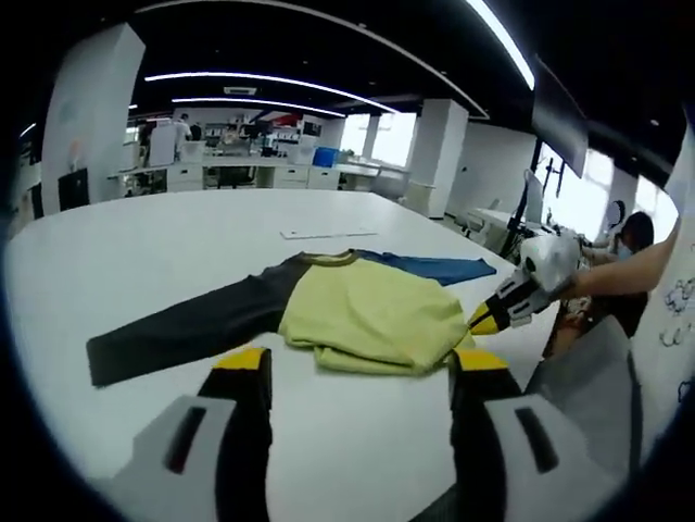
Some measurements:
Of the surface at <326, 281> and the garment at <370, 315>, the shallower in depth is the garment at <370, 315>.
Of the surface at <458, 124> and the surface at <355, 325>, the shallower in depth is the surface at <355, 325>.
Of the surface at <264, 250> and the surface at <409, 222>, the shallower in depth is the surface at <264, 250>.
The Euclidean distance from the surface at <326, 281> to the garment at <370, 315> measures 11.6 centimeters.
The estimated depth of the surface at <171, 197> from the camera is 70.2 centimeters.
The surface at <333, 208> sits 90.4 centimeters from the camera.
A string stretched from the surface at <333, 208> to the surface at <264, 250> would measure 47.3 centimeters.
The estimated distance from the surface at <458, 124> to the surface at <355, 325> is 520.2 centimeters.
